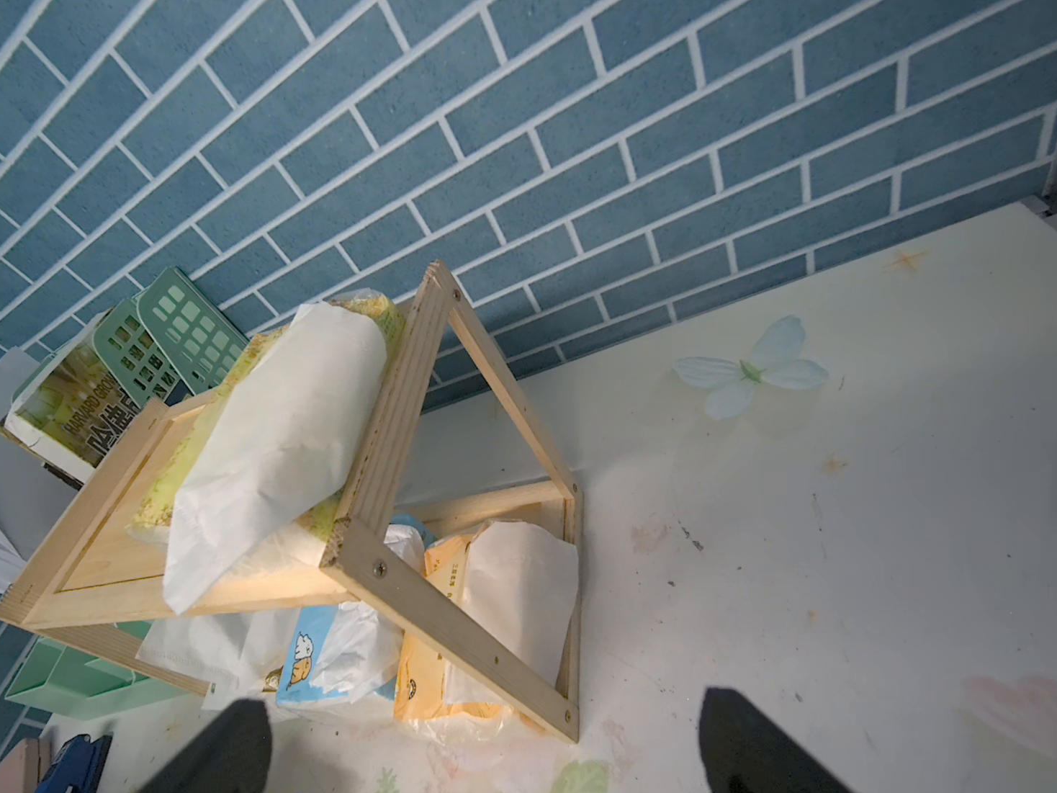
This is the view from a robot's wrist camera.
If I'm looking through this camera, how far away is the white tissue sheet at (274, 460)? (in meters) ~0.172 m
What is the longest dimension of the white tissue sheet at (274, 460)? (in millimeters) ~128 mm
